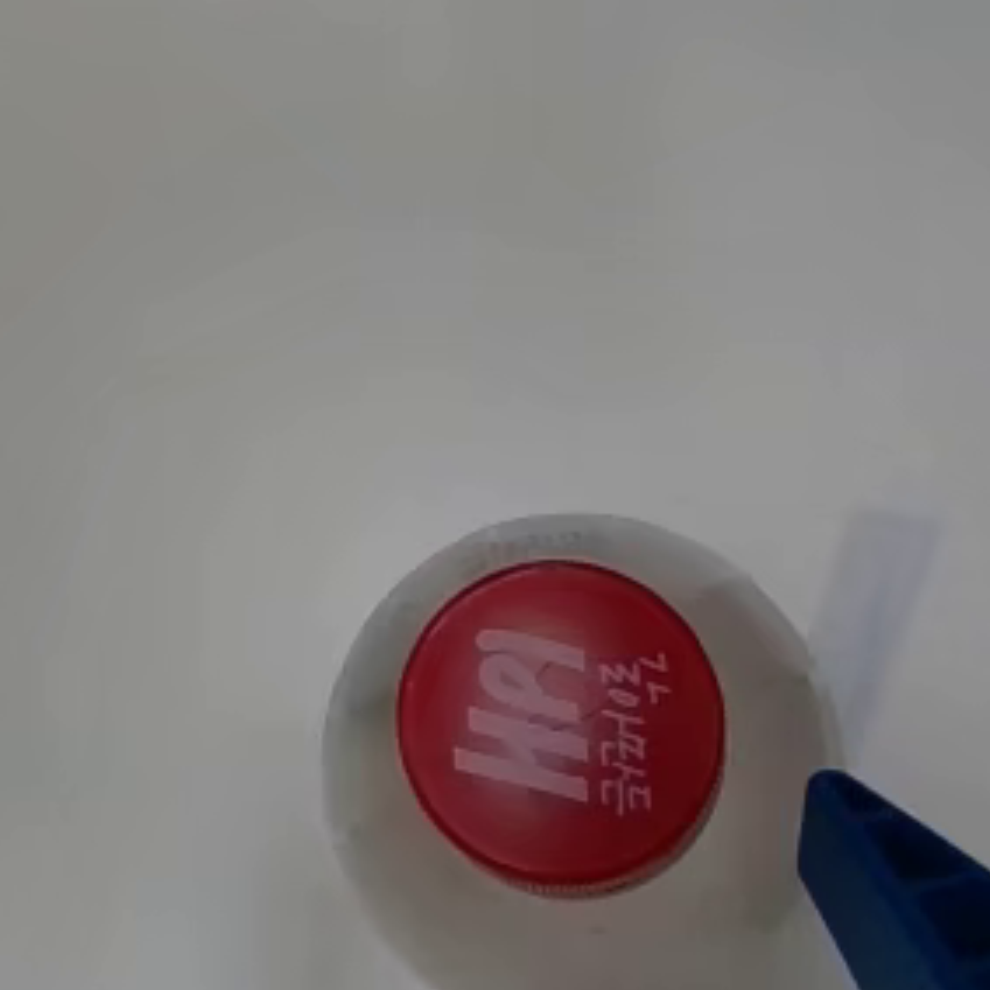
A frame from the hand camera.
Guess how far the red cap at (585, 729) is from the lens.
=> 12.5 cm
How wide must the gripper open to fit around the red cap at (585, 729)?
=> 2.9 cm
